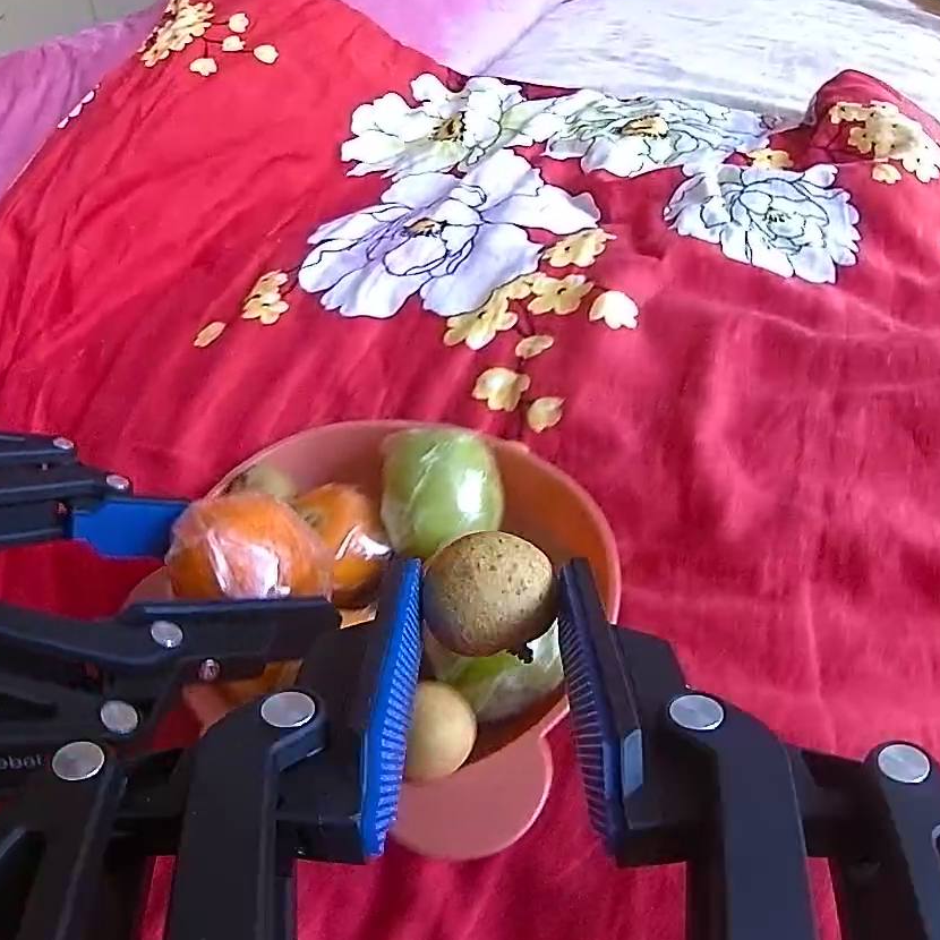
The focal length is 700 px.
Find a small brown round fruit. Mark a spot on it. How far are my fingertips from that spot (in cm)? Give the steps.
Where the fingertips would meet: at (494, 598), depth ≈ 12.9 cm
Small brown round fruit: at (487, 588), depth ≈ 11.2 cm
Ahead = object depth - fingertip depth = 11.2 - 12.9 = -1.7 cm
Right of the fingertips ≈ -0.1 cm
Down from the fingertips ≈ -0.7 cm
Total distance = sqrt(ahead^2 + right^2 + down^2) = sqrt((-1.7)^2 + (-0.1)^2 + (-0.7)^2) = 1.8 cm
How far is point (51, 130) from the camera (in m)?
0.39
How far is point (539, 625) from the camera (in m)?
0.11
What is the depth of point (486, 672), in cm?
16.7
